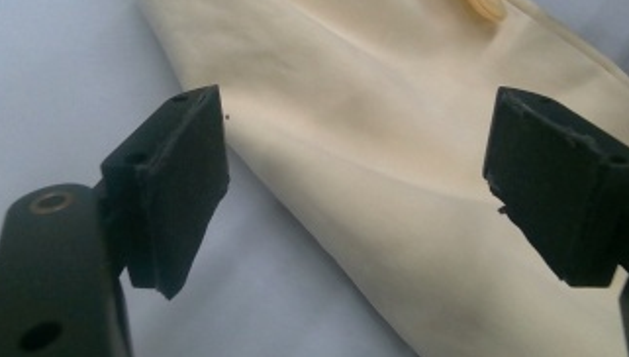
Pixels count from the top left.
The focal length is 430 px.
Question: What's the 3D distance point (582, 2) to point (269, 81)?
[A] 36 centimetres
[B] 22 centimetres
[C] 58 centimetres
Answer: B

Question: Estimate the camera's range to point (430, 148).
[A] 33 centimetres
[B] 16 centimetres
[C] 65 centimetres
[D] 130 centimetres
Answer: B

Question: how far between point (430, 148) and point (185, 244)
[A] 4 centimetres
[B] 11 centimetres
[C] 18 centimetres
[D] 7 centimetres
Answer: B

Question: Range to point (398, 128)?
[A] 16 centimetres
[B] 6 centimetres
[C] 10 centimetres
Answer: A

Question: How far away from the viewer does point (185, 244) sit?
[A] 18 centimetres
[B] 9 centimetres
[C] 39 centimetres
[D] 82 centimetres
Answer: B

